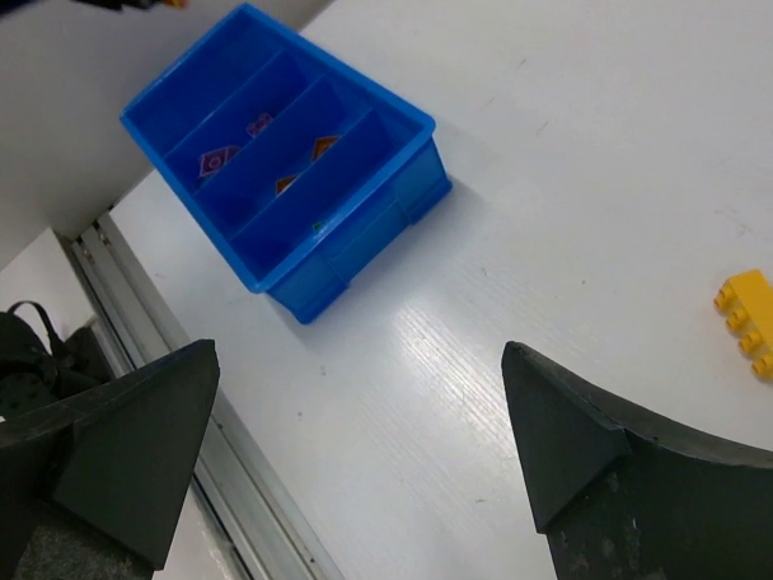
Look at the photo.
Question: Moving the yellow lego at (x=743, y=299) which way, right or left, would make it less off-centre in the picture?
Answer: left

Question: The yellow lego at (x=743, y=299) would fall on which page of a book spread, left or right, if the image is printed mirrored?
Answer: left

